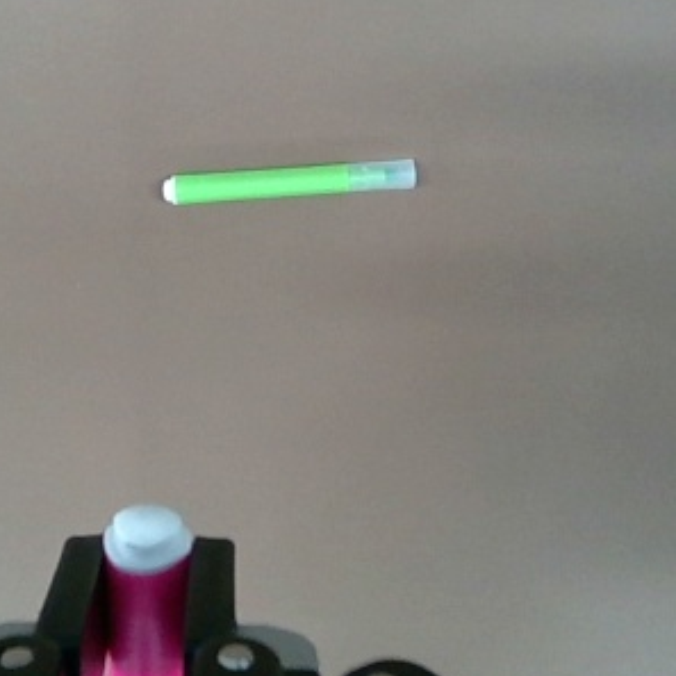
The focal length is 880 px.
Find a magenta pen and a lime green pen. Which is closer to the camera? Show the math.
Magenta pen: pixel (146, 658), depth ≈ 14.8 cm
Lime green pen: pixel (287, 183), depth ≈ 47.1 cm
Compare the depths: 14.8 < 47.1
Closer: magenta pen
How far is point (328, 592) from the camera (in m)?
0.574
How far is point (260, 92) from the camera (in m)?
0.457
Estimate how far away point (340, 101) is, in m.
0.457
